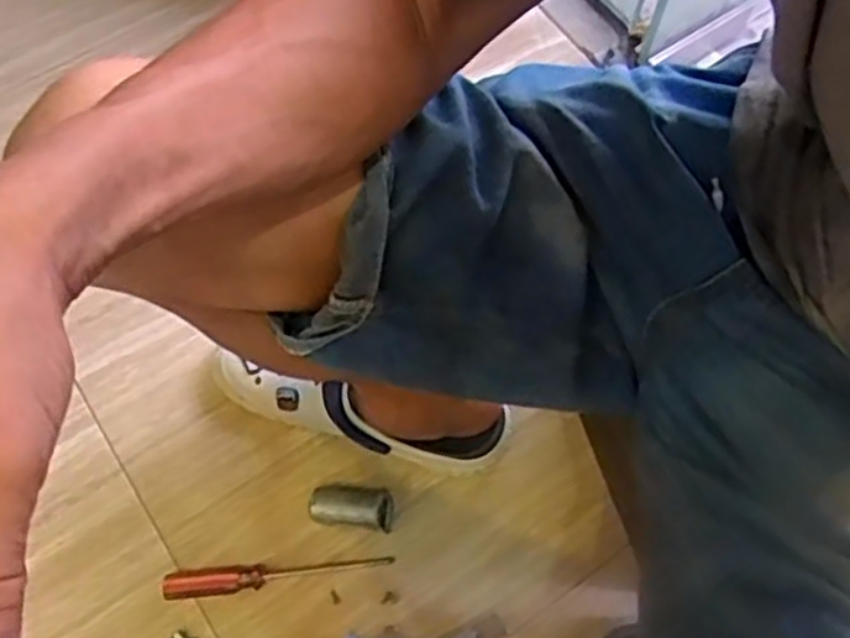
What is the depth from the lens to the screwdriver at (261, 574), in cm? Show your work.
Opposite edges: (161, 585), (393, 562)
Physical size across the view: about 20.6 cm
Apparent size = sqrt((393 - 161)^2 + (585 - 562)^2) = 233 px
Focal length: about 830 px
Distance from the camera = focal length * physical size / apparent size = 830 * 20.6 / 233 = 73.4 cm
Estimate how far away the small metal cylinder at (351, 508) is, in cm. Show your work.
Opposite edges: (309, 500), (394, 511)
Physical size across the view: about 7.7 cm
Apparent size = sqrt((394 - 309)^2 + (511 - 500)^2) = 86 px
Distance from the camera = focal length * physical size / apparent size = 830 * 7.7 / 86 = 74.3 cm
